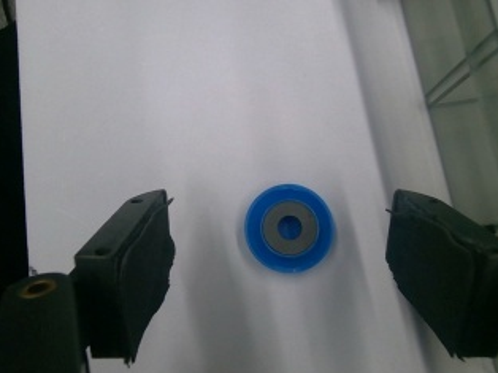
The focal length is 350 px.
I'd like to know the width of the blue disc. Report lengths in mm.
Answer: Approximately 29mm
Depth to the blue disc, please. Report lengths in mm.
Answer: Approximately 114mm
